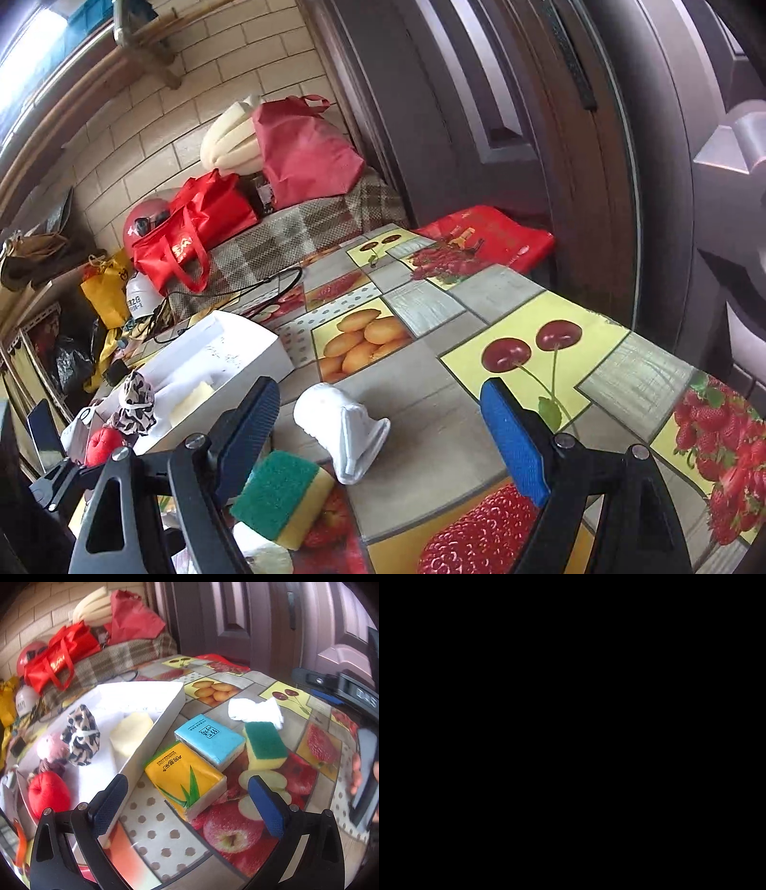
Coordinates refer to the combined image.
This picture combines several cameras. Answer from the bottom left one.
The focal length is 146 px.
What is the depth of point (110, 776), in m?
0.14
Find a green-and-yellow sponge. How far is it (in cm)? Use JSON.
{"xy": [264, 745], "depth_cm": 14.2}
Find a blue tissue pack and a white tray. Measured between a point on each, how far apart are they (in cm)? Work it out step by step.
Blue tissue pack: at (210, 740), depth ≈ 16.0 cm
White tray: at (154, 733), depth ≈ 17.2 cm
Difference across the image ≈ 6.6 cm
Depth difference = 17.2 − 16.0 = 1.2 cm
Straight-line distance = √(difference across the image² + depth difference²) = √(6.6² + 1.2²) = 6.7 cm
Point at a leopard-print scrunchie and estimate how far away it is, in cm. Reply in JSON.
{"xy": [80, 736], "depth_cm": 12.7}
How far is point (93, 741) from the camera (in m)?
0.14
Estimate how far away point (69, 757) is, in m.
0.12
